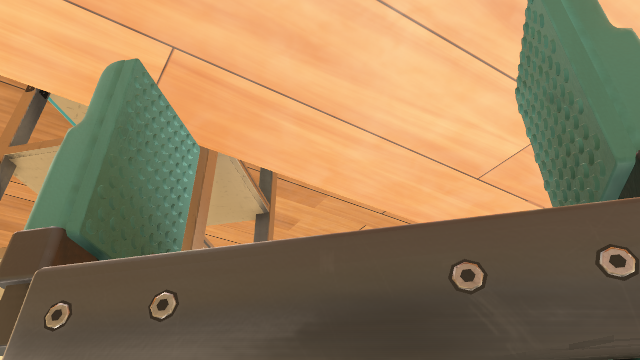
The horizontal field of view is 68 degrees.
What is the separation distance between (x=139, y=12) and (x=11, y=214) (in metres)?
1.988

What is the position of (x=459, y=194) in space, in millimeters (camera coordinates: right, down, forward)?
(175, 18, 597)

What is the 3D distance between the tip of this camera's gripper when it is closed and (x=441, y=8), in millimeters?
291

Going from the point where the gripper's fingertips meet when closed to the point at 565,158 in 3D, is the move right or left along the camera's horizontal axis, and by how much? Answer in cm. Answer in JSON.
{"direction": "right", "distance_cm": 4.6}

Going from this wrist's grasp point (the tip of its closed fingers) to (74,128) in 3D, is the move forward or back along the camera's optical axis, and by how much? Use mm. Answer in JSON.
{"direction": "back", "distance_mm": 18}

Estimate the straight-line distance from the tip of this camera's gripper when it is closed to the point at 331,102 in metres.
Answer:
0.342

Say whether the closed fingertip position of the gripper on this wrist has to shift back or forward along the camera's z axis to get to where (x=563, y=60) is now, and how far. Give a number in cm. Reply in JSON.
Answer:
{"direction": "back", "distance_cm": 3.7}

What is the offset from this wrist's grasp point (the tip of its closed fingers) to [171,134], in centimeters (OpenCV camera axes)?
(-4.6, 1.5, 0.6)

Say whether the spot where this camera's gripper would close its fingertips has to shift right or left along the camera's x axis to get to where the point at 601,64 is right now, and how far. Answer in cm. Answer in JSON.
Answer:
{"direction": "right", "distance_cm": 4.6}

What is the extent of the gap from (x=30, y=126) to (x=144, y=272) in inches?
48.86

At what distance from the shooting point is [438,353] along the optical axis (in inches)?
2.25

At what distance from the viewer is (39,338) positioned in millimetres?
72

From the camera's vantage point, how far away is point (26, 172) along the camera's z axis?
3.566 ft

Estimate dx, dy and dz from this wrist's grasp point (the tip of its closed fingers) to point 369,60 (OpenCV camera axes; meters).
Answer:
(0.040, -0.079, 0.296)

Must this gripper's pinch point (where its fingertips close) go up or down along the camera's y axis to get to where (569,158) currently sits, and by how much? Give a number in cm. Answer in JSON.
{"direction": "down", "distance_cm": 2.3}

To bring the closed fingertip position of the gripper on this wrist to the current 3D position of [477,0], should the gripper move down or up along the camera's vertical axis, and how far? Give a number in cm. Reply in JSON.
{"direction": "up", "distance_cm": 11.4}

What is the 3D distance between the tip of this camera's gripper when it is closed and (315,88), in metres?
0.329

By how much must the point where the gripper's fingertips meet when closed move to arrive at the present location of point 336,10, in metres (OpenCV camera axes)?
(0.009, -0.108, 0.254)

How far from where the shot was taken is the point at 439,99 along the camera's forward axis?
18.23 inches

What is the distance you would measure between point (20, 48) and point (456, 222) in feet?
1.515
